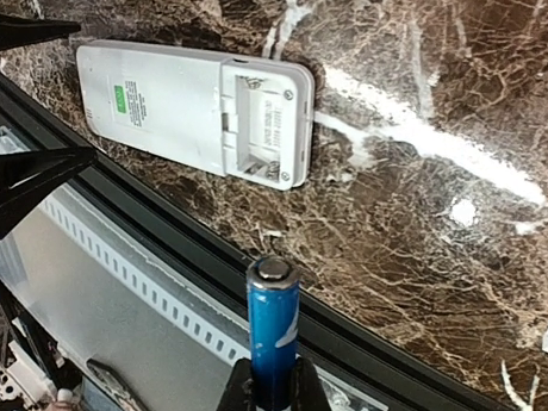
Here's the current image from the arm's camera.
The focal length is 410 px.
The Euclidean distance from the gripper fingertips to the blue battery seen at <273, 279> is 0.04 m.
